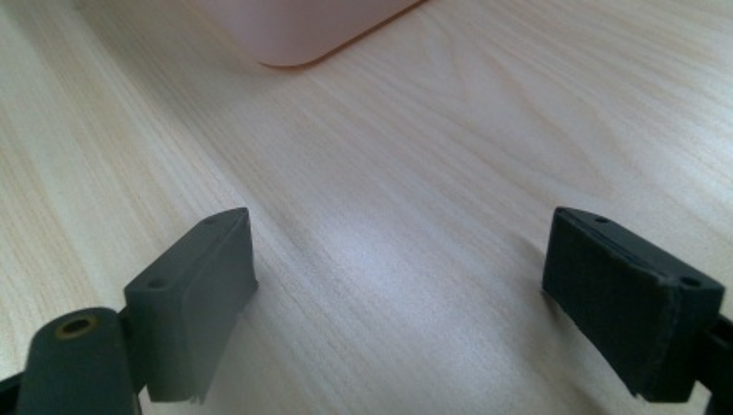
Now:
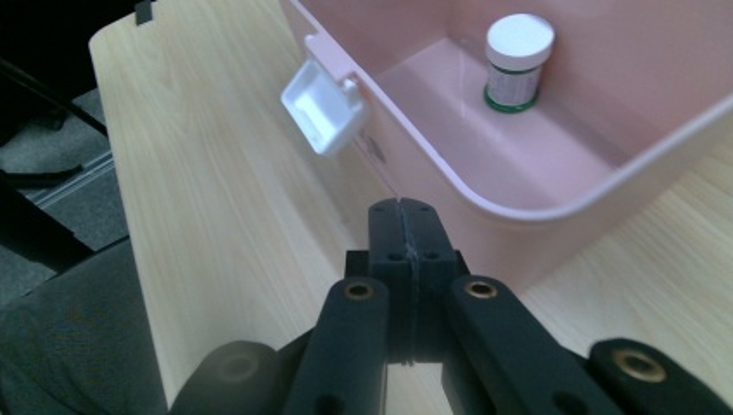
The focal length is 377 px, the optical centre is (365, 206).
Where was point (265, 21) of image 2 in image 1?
out of view
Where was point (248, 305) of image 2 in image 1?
out of view
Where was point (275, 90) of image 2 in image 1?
out of view
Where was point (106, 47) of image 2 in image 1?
out of view
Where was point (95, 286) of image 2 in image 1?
out of view
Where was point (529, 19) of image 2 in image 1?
out of view
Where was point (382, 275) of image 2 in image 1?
on the gripper
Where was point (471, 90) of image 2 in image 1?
out of view
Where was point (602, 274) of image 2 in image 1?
[451, 28]
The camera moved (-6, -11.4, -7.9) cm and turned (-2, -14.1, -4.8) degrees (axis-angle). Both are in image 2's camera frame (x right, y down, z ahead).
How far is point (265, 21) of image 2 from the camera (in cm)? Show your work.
Match in image 1: out of view, so can't triangulate
Depth: about 39.6 cm
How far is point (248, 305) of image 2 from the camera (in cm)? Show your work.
Match in image 1: out of view, so can't triangulate
Depth: about 24.8 cm
